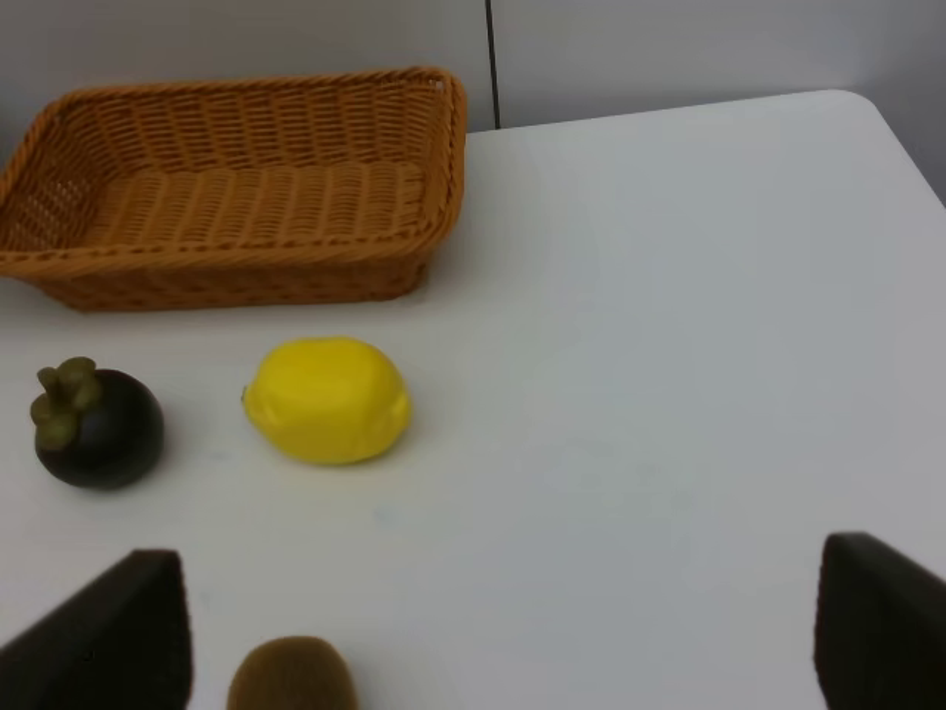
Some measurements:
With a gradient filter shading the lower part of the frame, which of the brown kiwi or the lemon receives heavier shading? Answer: the brown kiwi
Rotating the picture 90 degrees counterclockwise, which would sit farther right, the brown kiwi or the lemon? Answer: the brown kiwi
